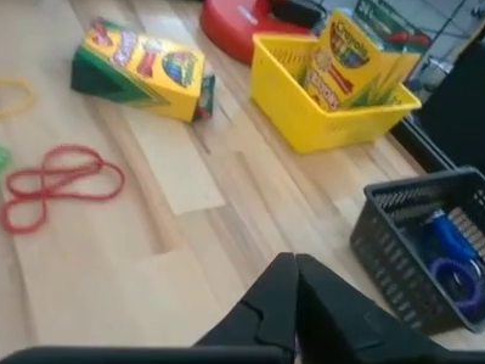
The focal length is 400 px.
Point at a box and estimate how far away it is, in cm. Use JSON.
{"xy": [135, 70], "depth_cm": 30.7}
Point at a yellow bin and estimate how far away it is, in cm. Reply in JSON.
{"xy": [316, 129], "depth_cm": 33.5}
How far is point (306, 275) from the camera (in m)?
0.09
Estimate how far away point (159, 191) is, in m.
0.27
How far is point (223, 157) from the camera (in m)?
0.32
